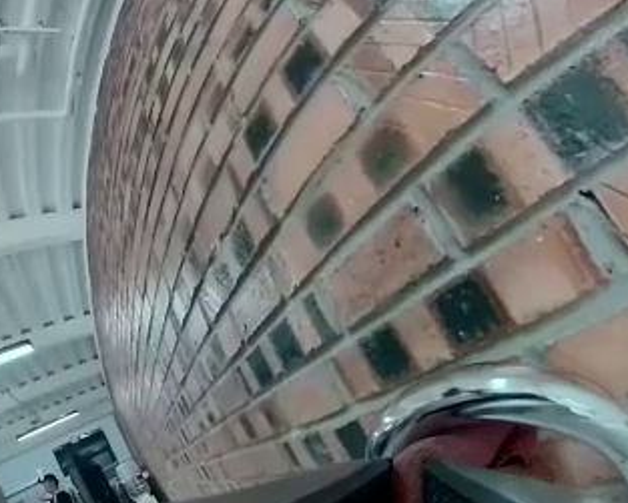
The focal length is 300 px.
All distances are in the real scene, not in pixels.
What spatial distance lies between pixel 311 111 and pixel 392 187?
0.339ft

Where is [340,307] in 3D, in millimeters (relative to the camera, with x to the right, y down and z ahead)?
(20, 46, 251)

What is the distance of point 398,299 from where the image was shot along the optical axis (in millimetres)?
206

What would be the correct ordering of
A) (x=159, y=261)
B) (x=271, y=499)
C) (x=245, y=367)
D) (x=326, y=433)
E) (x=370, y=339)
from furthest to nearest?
1. (x=159, y=261)
2. (x=245, y=367)
3. (x=326, y=433)
4. (x=370, y=339)
5. (x=271, y=499)

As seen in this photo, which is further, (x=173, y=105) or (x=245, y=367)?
(x=173, y=105)

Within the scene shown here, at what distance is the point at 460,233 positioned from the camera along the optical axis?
0.17 meters

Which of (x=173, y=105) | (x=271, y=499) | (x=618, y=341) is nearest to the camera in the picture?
(x=271, y=499)

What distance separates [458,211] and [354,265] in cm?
9.3

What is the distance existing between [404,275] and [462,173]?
78 mm

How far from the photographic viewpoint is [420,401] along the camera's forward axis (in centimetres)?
10.6

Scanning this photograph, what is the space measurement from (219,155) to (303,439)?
1.147ft

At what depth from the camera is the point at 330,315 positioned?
261 millimetres

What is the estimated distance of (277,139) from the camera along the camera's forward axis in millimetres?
289

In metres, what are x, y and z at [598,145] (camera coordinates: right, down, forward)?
(0.133, -0.062, 0.107)

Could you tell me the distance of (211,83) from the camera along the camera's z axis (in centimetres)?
38.3

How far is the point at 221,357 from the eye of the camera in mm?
454

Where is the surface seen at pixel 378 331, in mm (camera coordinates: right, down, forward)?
(47, 61, 223)

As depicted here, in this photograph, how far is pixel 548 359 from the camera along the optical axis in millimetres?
129

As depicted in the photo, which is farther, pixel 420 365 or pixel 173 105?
pixel 173 105

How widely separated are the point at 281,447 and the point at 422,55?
0.46 metres

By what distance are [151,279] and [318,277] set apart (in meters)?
0.55

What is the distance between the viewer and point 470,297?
0.17m

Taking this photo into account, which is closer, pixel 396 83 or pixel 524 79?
pixel 524 79
